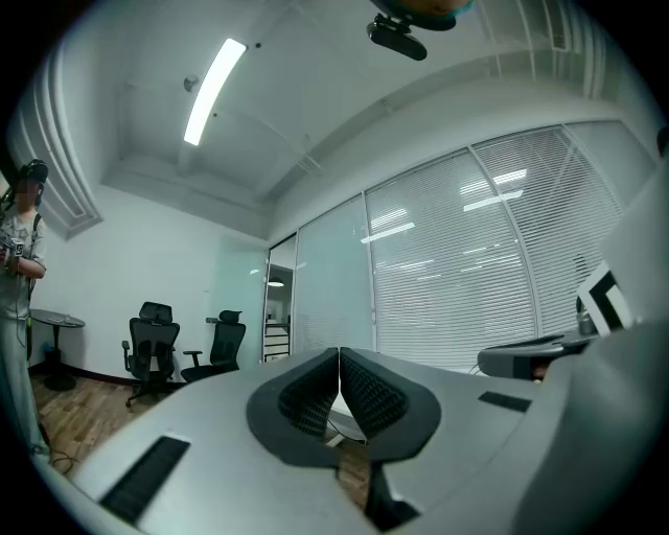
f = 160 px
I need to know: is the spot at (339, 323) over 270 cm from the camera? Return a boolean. False
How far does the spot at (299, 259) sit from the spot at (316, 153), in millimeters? 1665
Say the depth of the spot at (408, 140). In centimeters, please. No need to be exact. 126
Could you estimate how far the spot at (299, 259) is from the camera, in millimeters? 2019
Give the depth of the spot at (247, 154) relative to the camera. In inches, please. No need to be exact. 77
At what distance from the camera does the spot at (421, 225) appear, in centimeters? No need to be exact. 111
